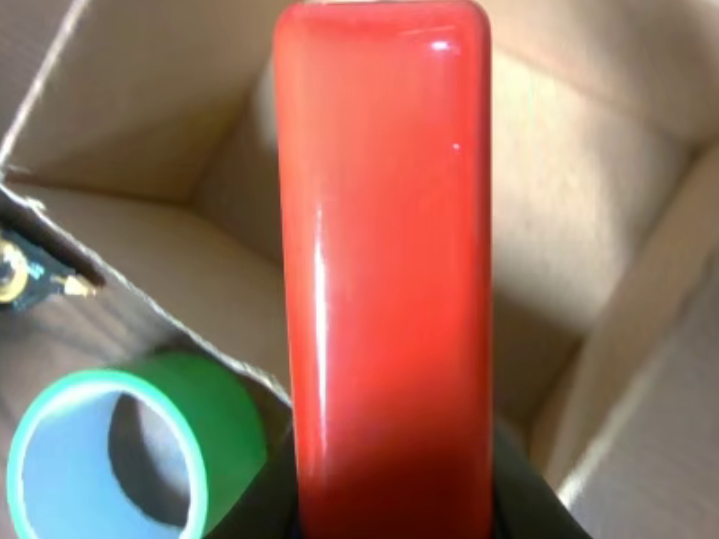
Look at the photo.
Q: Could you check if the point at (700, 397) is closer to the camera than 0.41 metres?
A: yes
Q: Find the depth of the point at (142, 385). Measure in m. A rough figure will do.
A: Depth: 0.23 metres.
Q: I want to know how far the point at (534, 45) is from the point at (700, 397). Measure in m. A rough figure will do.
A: Around 0.15 metres.
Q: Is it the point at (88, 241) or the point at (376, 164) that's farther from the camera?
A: It's the point at (88, 241).
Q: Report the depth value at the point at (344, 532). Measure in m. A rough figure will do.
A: Estimated at 0.07 metres.
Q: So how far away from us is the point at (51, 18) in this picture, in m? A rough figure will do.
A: It's 0.30 metres away.
